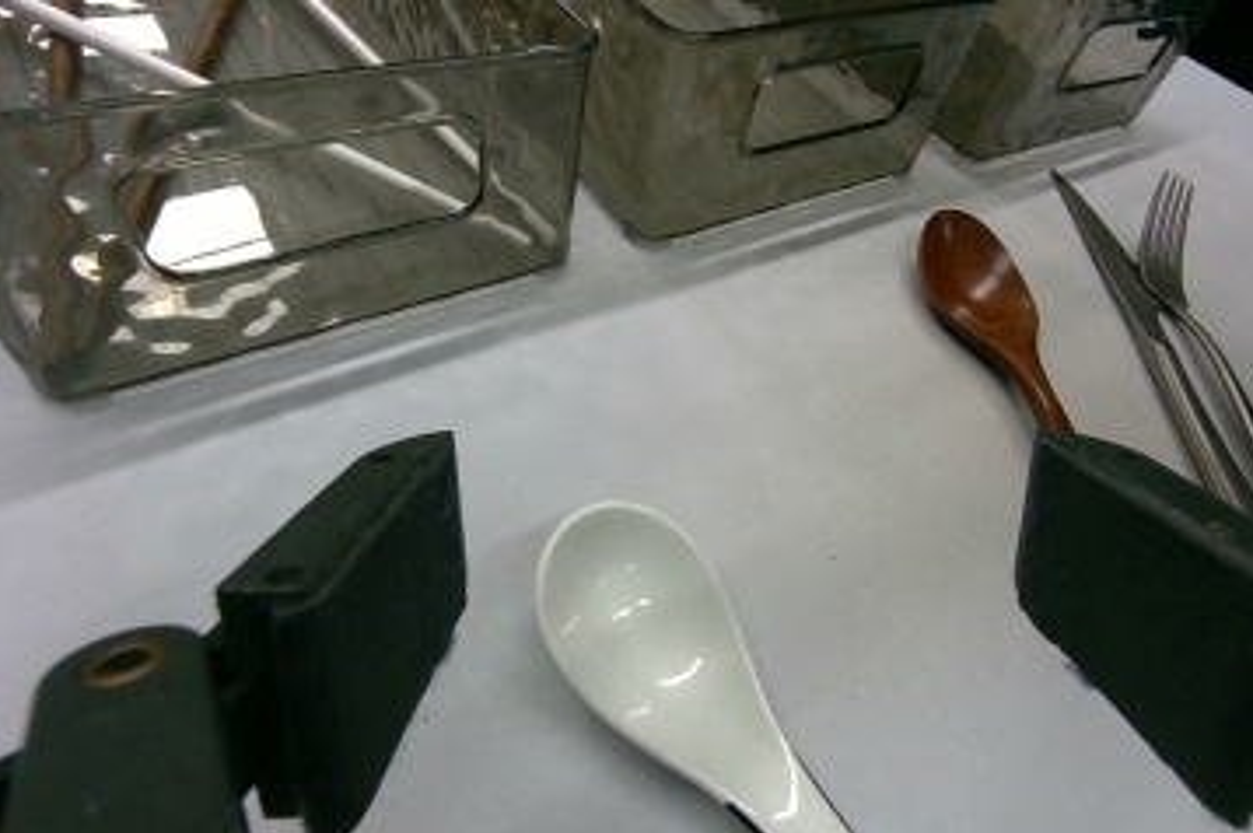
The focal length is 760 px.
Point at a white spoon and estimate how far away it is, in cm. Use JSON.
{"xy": [642, 638], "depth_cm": 16.8}
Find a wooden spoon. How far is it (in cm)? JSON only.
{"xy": [978, 292], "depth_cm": 26.8}
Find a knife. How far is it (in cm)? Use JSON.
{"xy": [1216, 463], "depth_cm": 24.8}
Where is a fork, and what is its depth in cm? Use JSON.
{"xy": [1163, 236], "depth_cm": 34.1}
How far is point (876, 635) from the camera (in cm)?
19.1
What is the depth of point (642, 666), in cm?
16.4
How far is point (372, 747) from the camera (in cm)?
7.3
